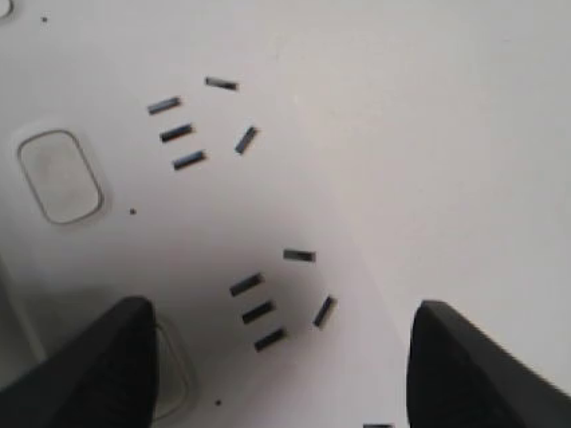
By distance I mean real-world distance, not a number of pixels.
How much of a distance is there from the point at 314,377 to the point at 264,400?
0.040ft

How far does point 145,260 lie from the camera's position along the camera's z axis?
13.2cm

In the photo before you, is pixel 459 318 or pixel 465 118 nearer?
pixel 459 318

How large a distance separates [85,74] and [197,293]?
5.0 centimetres

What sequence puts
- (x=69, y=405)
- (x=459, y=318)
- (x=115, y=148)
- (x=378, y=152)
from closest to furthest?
(x=69, y=405) → (x=459, y=318) → (x=115, y=148) → (x=378, y=152)

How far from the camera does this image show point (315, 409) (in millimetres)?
142

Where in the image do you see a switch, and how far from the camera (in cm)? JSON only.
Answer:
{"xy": [170, 372], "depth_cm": 13.2}

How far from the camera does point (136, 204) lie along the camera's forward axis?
0.133m

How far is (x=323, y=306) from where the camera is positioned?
0.147 metres

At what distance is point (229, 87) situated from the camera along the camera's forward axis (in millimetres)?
145

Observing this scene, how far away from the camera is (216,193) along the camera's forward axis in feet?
0.459

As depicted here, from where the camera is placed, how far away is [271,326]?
141mm

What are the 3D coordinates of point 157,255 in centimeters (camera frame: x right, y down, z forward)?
(-2.6, 0.8, 13.3)

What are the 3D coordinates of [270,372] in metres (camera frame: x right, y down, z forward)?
(-0.003, 0.033, 0.140)

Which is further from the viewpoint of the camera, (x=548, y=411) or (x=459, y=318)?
(x=459, y=318)

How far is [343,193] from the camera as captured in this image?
0.185 metres

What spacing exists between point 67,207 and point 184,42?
0.142 feet
